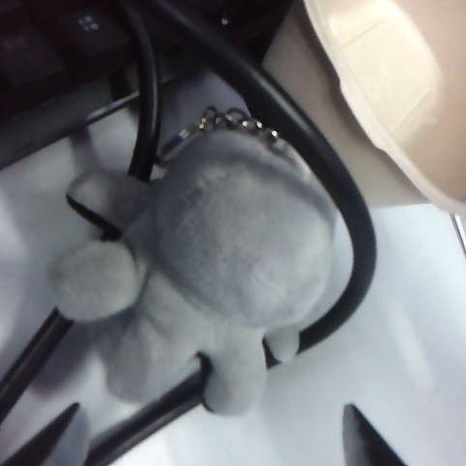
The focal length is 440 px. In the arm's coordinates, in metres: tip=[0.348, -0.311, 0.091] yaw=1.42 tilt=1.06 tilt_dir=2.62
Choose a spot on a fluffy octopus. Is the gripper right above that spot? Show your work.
Fluffy octopus: at (229, 252)
Going straight down, the gripper lands at: (117, 419)
Offset right in the picture ≈ 0.000 m
Offset up in the picture ≈ 0.034 m
Picture right, in the arm's axes = (cos(yaw), sin(yaw)) = (cos(1.42), sin(1.42)) = (0.150, 0.989)
Picture up, in the arm's axes = (-sin(yaw), cos(yaw)) = (-0.989, 0.150)
Move = offset right * picture right + offset up * picture up = 0.000 * (0.150, 0.989) + 0.034 * (-0.989, 0.150) = (-0.034, 0.005) m
Goal = tip + move = (0.348, -0.311) + (-0.034, 0.005) = (0.314, -0.306) m
Length of the move = sqrt((-0.034)^2 + 0.005^2) = 0.034 m
Lined up (within 0.02 m)? 0.034 >= 0.02, so no
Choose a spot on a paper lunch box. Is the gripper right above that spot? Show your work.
Paper lunch box: at (461, 146)
Going straight down, the gripper lands at: (117, 419)
Offset right in the picture ≈ 0.129 m
Offset up in the picture ≈ 0.126 m
Picture right, in the arm's axes = (cos(yaw), sin(yaw)) = (cos(1.42), sin(1.42)) = (0.150, 0.989)
Picture up, in the arm's axes = (-sin(yaw), cos(yaw)) = (-0.989, 0.150)
Move = offset right * picture right + offset up * picture up = 0.129 * (0.150, 0.989) + 0.126 * (-0.989, 0.150) = (-0.105, 0.146) m
Goal = tip + move = (0.348, -0.311) + (-0.105, 0.146) = (0.243, -0.165) m
Length of the move = sqrt((-0.105)^2 + 0.146^2) = 0.180 m
Lined up (within 0.02 m)? 0.180 >= 0.02, so no
